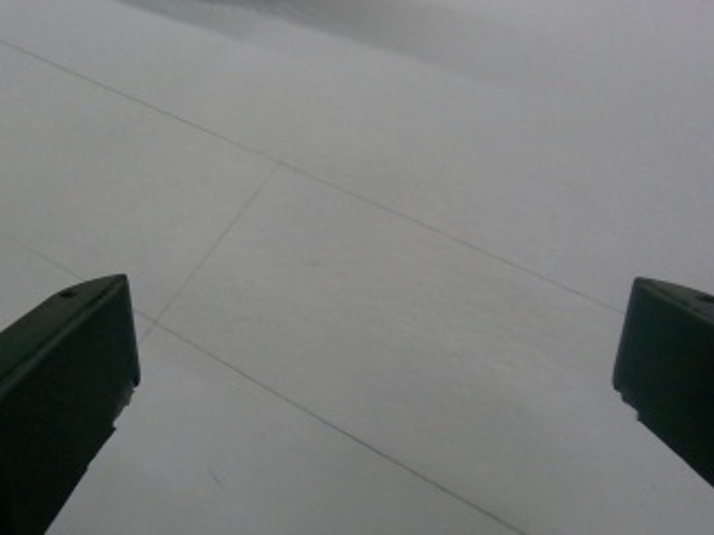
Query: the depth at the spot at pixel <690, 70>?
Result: I'd estimate 26.6 cm.
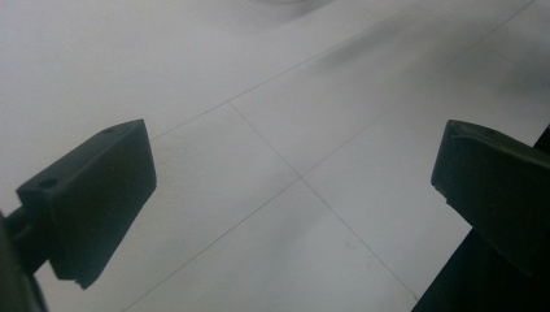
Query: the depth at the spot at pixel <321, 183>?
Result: I'd estimate 21.1 cm.
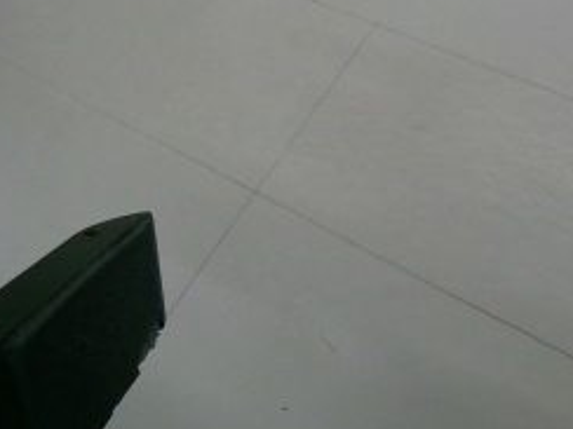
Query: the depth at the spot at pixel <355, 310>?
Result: I'd estimate 17.0 cm.
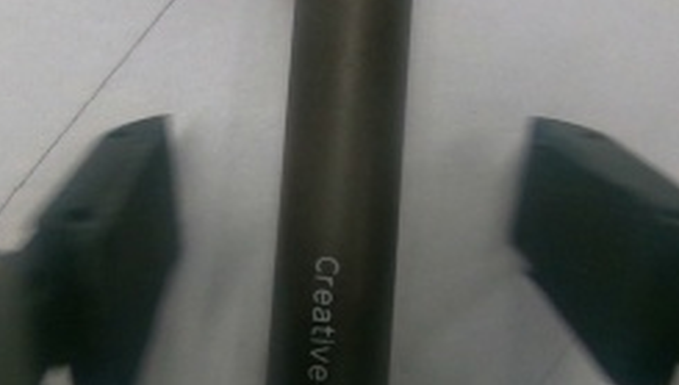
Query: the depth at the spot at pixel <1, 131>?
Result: I'd estimate 10.2 cm.
